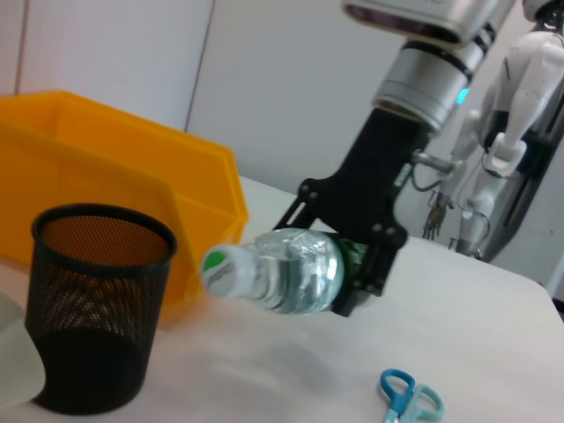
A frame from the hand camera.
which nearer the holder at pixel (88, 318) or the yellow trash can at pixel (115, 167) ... holder
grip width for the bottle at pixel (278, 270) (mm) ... 55
